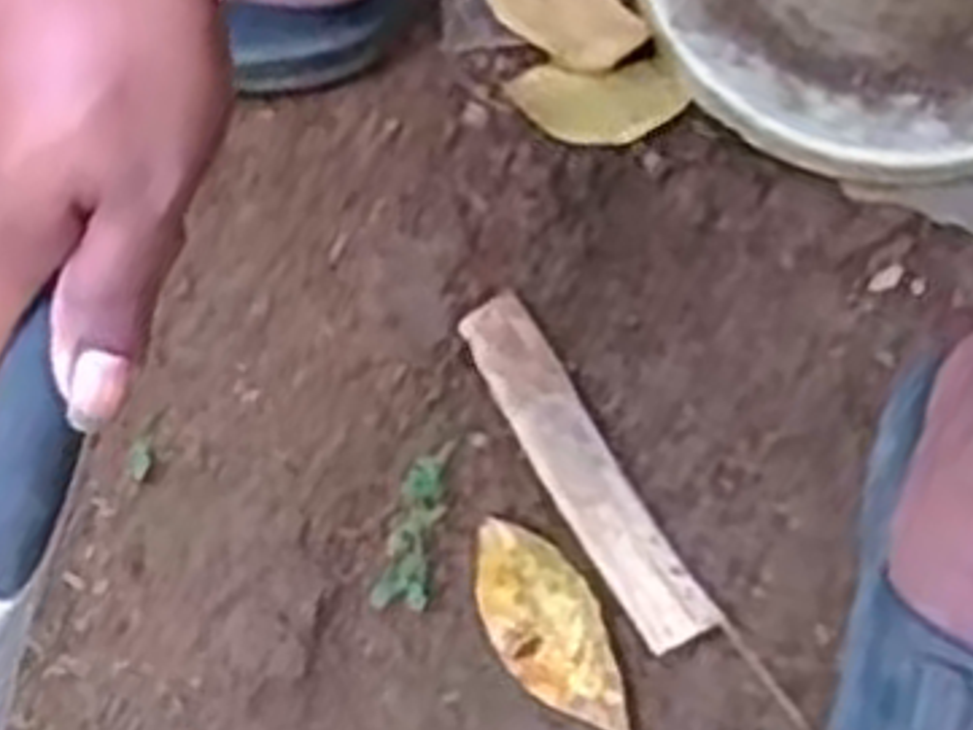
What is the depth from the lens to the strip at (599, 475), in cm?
69.8
